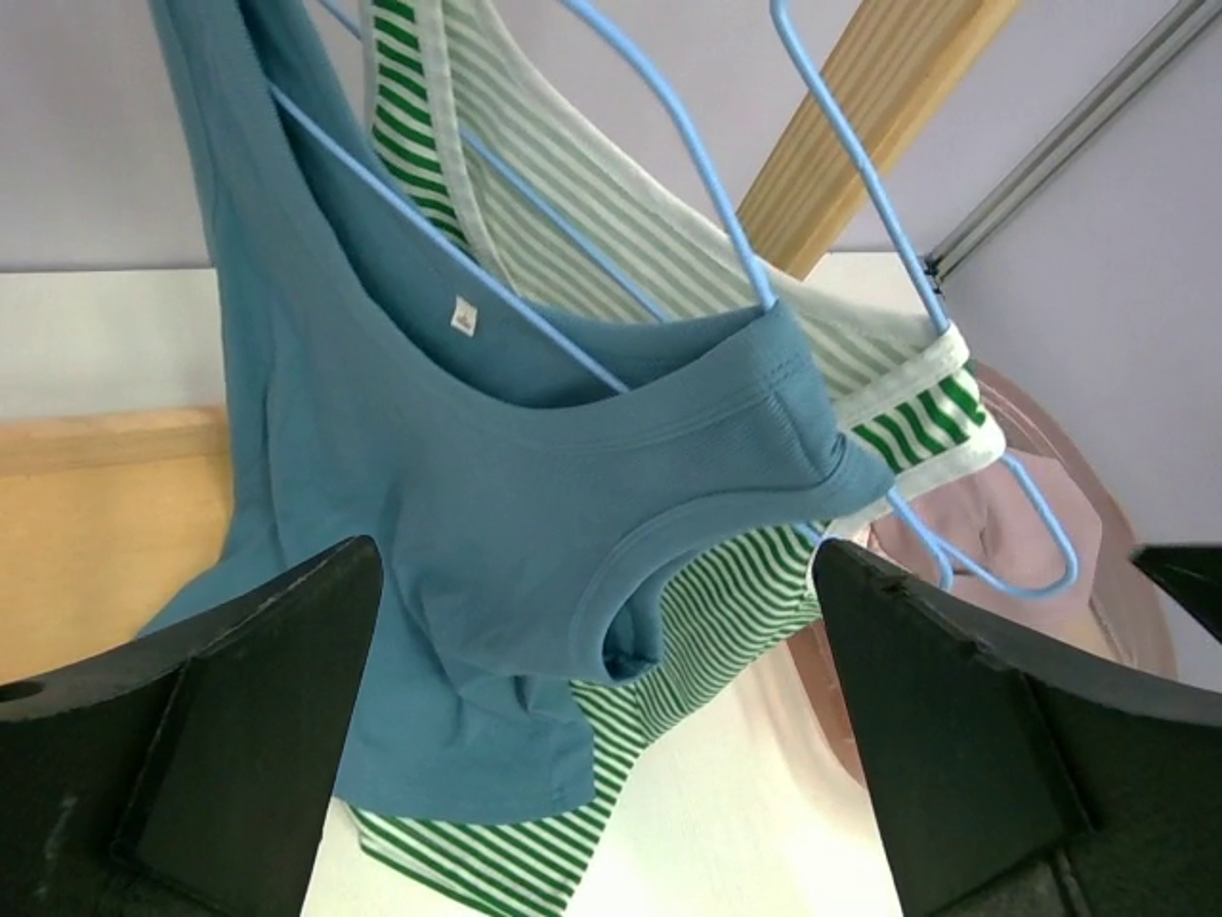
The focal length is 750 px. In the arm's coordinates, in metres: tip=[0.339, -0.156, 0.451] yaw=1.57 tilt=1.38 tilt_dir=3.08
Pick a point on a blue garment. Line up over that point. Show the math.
Blue garment: pixel (531, 501)
Spot straight below the gripper: (420, 779)
Offset right in the image ≈ 0.015 m
Offset up in the image ≈ 0.089 m
Image right, in the arm's axes = (cos(yaw), sin(yaw)) = (cos(1.57), sin(1.57)) = (0.001, 1.000)
Image up, in the arm's axes = (-sin(yaw), cos(yaw)) = (-1.000, 0.001)
Move = offset right · image right + offset up · image up = 0.015 · (0.001, 1.000) + 0.089 · (-1.000, 0.001) = (-0.089, 0.015) m
New position = tip + move = (0.339, -0.156) + (-0.089, 0.015) = (0.250, -0.141) m
Length of the move = √((-0.089)² + 0.015²) = 0.090 m
Lined up to begin with (within 0.02 m)? 0.090 ≥ 0.02, so no
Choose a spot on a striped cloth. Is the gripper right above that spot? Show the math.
Striped cloth: pixel (447, 67)
Spot straight below the gripper: (420, 779)
Offset right in the image ≈ -0.049 m (as if seen from straight overhead; perspective puts the point's pixel right of the landing spot)
Offset up in the image ≈ 0.221 m
Image right, in the arm's axes = (cos(yaw), sin(yaw)) = (cos(1.57), sin(1.57)) = (0.001, 1.000)
Image up, in the arm's axes = (-sin(yaw), cos(yaw)) = (-1.000, 0.001)
Move = offset right · image right + offset up · image up = -0.049 · (0.001, 1.000) + 0.221 · (-1.000, 0.001) = (-0.221, -0.049) m
New position = tip + move = (0.339, -0.156) + (-0.221, -0.049) = (0.118, -0.205) m
Length of the move = √((-0.221)² + (-0.049)²) = 0.226 m
Lined up (within 0.02 m)? 0.226 ≥ 0.02, so no
